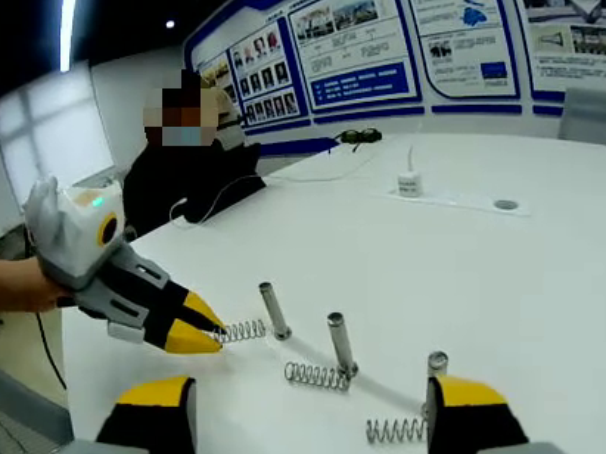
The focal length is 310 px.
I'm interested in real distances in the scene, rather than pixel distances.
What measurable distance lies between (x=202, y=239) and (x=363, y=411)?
468 mm

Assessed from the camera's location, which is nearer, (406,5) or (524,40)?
(524,40)

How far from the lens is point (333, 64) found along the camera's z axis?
97.42 inches

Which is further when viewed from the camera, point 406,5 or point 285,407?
point 406,5

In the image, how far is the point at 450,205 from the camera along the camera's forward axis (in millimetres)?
451

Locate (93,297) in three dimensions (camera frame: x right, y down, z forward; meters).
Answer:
(-0.168, 0.055, 0.203)

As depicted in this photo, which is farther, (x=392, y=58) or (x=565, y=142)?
(x=392, y=58)

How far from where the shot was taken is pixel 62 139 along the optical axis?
3268 mm

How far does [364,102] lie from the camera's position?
2473mm

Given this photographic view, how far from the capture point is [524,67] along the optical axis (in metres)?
1.401

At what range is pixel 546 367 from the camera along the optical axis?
159 mm

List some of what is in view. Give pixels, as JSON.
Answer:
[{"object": "seated person", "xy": [187, 158]}]

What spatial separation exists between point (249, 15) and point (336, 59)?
4.314 ft

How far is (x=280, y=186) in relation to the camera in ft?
2.599

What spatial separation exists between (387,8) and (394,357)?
8.098ft

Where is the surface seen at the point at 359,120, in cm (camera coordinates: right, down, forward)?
(49.2, -95.3, 261.3)

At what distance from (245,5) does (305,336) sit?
368.2cm

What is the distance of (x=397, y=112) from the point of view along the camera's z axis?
2304mm
